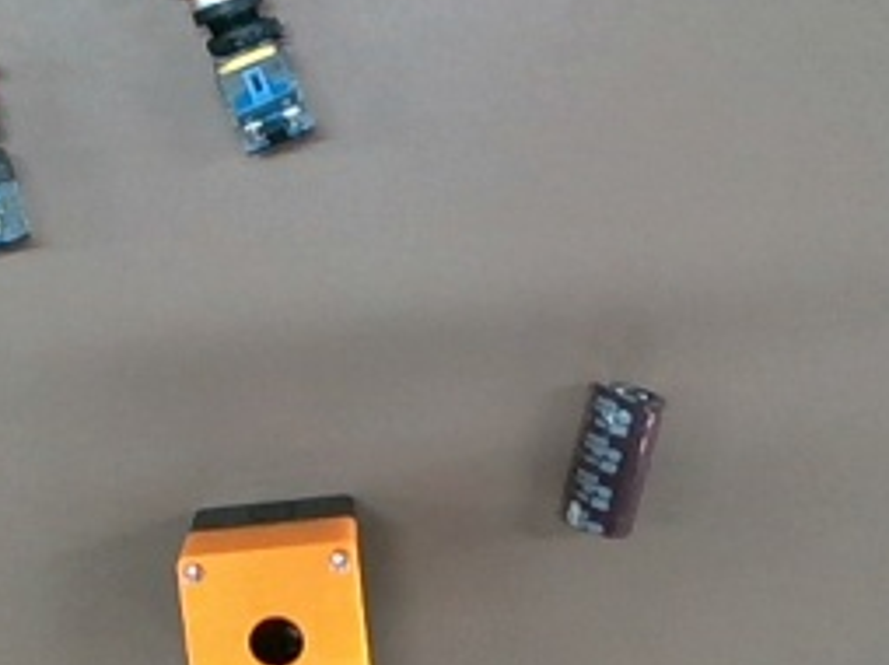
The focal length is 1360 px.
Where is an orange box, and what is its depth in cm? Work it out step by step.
Pixel: (264, 572)
Edge pixels: (183, 629), (360, 610)
Size in pixels = √((360 - 183)² + (629 - 610)²) = 178 px
Real size ≈ 7.1 cm
Depth = focal length · real size / size in pixels = 1360 · 7.1 / 178 = 54.2 cm
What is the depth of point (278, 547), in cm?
54.2
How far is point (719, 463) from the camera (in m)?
0.595
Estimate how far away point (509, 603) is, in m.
0.603
